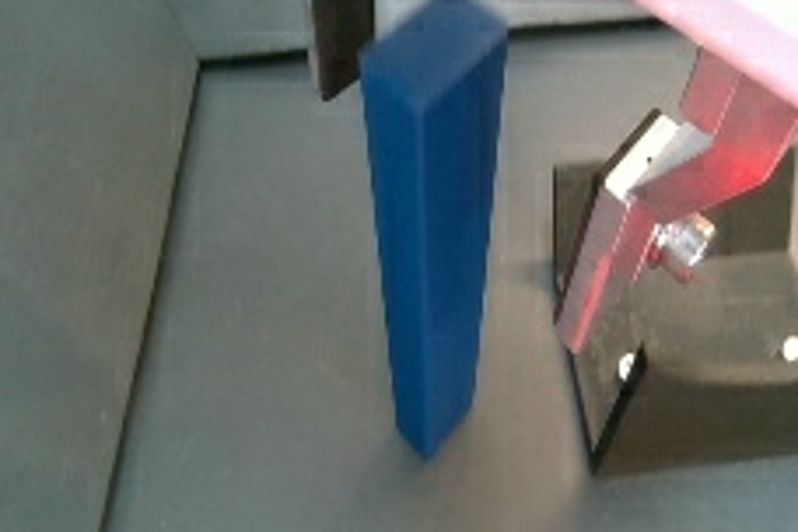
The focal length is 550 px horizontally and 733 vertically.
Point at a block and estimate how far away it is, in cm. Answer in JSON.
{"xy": [432, 89], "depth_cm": 12.1}
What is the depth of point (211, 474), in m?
0.242
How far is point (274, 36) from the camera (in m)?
0.358
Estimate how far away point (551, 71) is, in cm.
35.2
